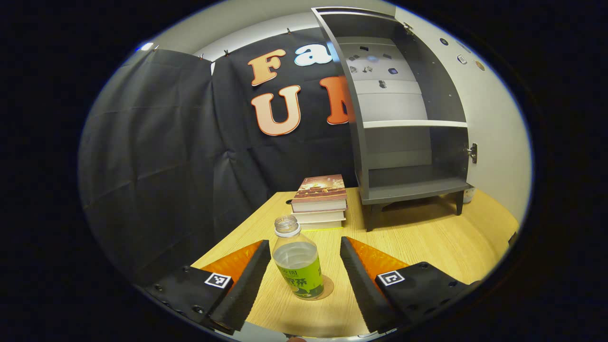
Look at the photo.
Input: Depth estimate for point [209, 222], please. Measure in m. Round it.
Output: 0.69
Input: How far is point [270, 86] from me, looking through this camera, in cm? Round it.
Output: 74
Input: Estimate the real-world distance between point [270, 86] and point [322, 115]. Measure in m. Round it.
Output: 0.38
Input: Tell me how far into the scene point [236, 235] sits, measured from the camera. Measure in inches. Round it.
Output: 18
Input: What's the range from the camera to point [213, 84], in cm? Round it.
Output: 75
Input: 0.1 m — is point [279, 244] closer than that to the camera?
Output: no
